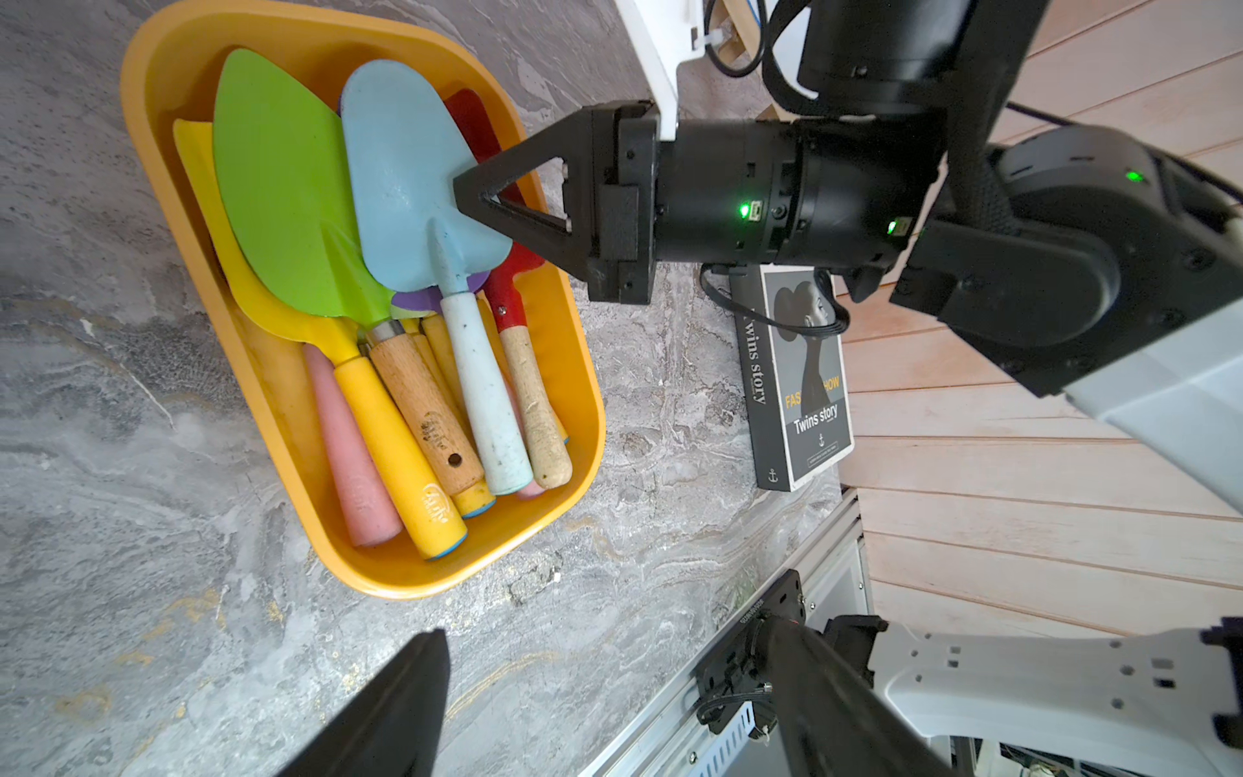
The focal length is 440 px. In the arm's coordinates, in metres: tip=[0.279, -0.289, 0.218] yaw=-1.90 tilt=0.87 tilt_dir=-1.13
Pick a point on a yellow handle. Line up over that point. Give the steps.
Yellow handle: at (425, 506)
Going straight down, the gripper lands at: (402, 532)
Gap right in the image ≈ 0.007 m
Gap up in the image ≈ 0.012 m
Image right, in the arm's axes = (cos(yaw), sin(yaw)) = (cos(-1.90), sin(-1.90)) = (-0.323, -0.946)
Image up, in the arm's axes = (-sin(yaw), cos(yaw)) = (0.946, -0.323)
Move = gap right * image right + gap up * image up = 0.007 * (-0.323, -0.946) + 0.012 * (0.946, -0.323) = (0.009, -0.010) m
Target = tip + move = (0.279, -0.289) + (0.009, -0.010) = (0.288, -0.299) m
Length of the move = sqrt(0.009^2 + (-0.010)^2) = 0.013 m
Lined up before moving (within 0.02 m)? 0.013 < 0.02, so yes
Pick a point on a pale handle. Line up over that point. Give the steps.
Pale handle: at (498, 438)
Going straight down, the gripper lands at: (402, 532)
Gap right in the image ≈ 0.040 m
Gap up in the image ≈ 0.042 m
Image right, in the arm's axes = (cos(yaw), sin(yaw)) = (cos(-1.90), sin(-1.90)) = (-0.323, -0.946)
Image up, in the arm's axes = (-sin(yaw), cos(yaw)) = (0.946, -0.323)
Move = gap right * image right + gap up * image up = 0.040 * (-0.323, -0.946) + 0.042 * (0.946, -0.323) = (0.027, -0.051) m
Target = tip + move = (0.279, -0.289) + (0.027, -0.051) = (0.306, -0.340) m
Length of the move = sqrt(0.027^2 + (-0.051)^2) = 0.058 m
Lined up before moving (within 0.02 m)? 0.058 >= 0.02, so no
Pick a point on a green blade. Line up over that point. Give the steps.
Green blade: at (282, 168)
Going straight down, the gripper lands at: (402, 532)
Gap right in the image ≈ -0.056 m
Gap up in the image ≈ 0.147 m
Image right, in the arm's axes = (cos(yaw), sin(yaw)) = (cos(-1.90), sin(-1.90)) = (-0.323, -0.946)
Image up, in the arm's axes = (-sin(yaw), cos(yaw)) = (0.946, -0.323)
Move = gap right * image right + gap up * image up = -0.056 * (-0.323, -0.946) + 0.147 * (0.946, -0.323) = (0.157, 0.005) m
Target = tip + move = (0.279, -0.289) + (0.157, 0.005) = (0.436, -0.284) m
Length of the move = sqrt(0.157^2 + 0.005^2) = 0.157 m
Lined up before moving (within 0.02 m)? 0.157 >= 0.02, so no
